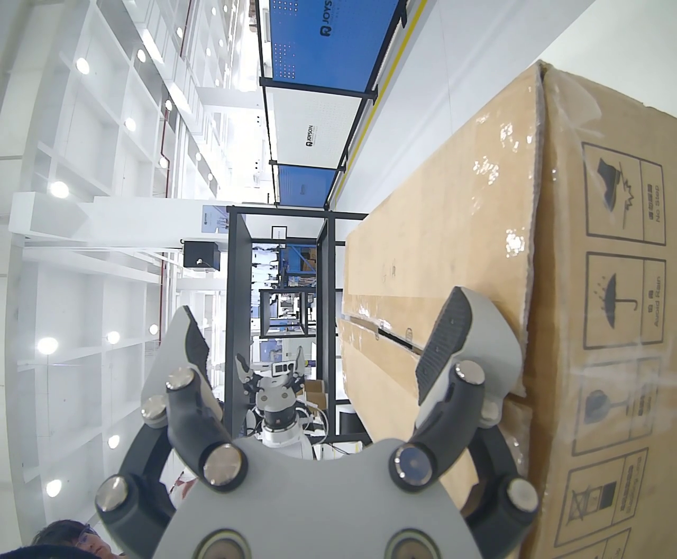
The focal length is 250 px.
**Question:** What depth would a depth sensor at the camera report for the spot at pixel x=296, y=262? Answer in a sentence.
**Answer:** The estimated depth of the spot at pixel x=296, y=262 from the camera is 3.18 metres.

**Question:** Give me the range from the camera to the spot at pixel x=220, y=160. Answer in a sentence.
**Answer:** The camera sees the spot at pixel x=220, y=160 at a depth of 5.17 metres.

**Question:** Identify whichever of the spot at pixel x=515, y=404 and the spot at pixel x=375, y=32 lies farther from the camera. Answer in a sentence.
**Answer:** Depth comparison of the spot at pixel x=515, y=404 and the spot at pixel x=375, y=32: the farther is the spot at pixel x=375, y=32.

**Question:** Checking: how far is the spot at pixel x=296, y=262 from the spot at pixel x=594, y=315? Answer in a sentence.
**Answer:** The actual distance between the spot at pixel x=296, y=262 and the spot at pixel x=594, y=315 is close to 3.16 metres.

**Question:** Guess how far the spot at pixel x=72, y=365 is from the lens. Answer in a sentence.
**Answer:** From the lens, the spot at pixel x=72, y=365 is about 2.89 metres away.

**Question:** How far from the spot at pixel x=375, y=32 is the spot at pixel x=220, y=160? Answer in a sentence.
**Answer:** The segment joining the spot at pixel x=220, y=160 and the spot at pixel x=375, y=32 has a length of 4.56 metres.

